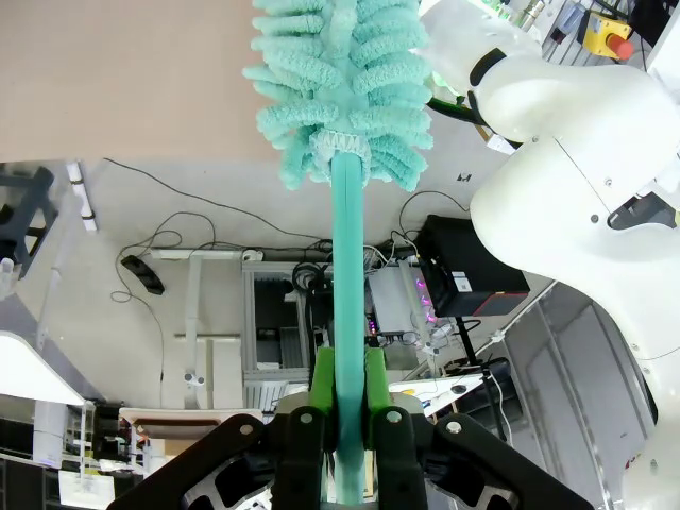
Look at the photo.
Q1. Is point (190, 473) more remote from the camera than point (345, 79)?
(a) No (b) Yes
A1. a

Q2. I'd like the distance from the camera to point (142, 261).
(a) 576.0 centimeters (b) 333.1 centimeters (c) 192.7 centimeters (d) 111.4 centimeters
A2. c

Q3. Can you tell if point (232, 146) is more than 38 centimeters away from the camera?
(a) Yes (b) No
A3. a

